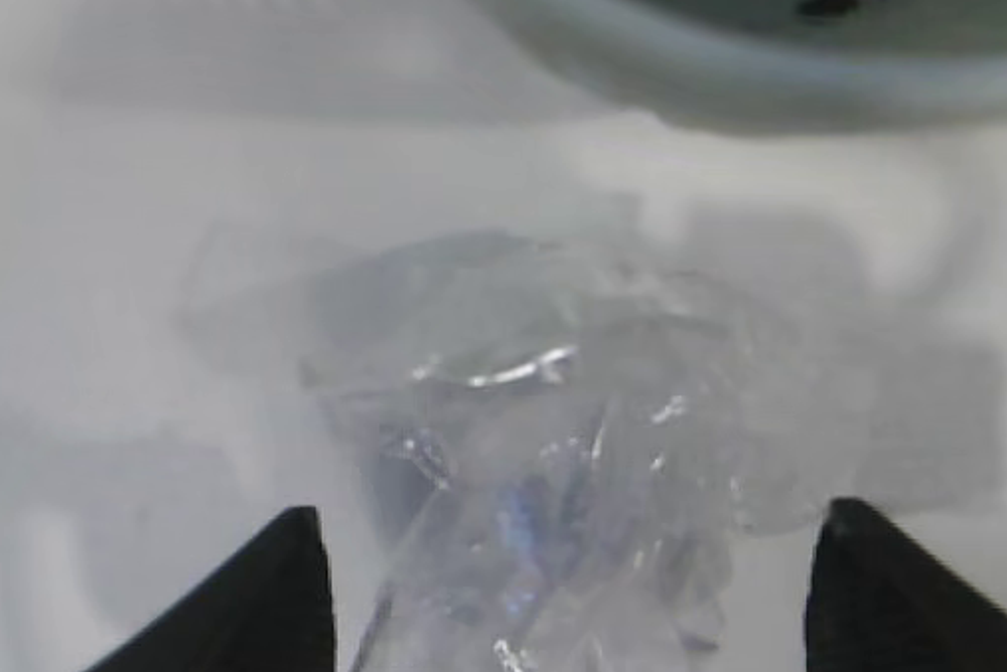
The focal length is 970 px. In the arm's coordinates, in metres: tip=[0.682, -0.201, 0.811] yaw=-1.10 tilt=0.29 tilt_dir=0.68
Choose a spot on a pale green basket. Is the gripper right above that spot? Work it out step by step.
Pale green basket: pixel (729, 66)
Spot straight below the gripper: (568, 497)
Offset right in the picture ≈ 0.022 m
Offset up in the picture ≈ 0.058 m
Picture right, in the arm's axes = (cos(yaw), sin(yaw)) = (cos(-1.10), sin(-1.10)) = (0.454, -0.891)
Picture up, in the arm's axes = (-sin(yaw), cos(yaw)) = (0.891, 0.454)
Move = offset right · picture right + offset up · picture up = 0.022 · (0.454, -0.891) + 0.058 · (0.891, 0.454) = (0.062, 0.007) m
New position = tip + move = (0.682, -0.201) + (0.062, 0.007) = (0.744, -0.194) m
Length of the move = √(0.062² + 0.007²) = 0.062 m
Lined up (within 0.02 m)? 0.062 ≥ 0.02, so no
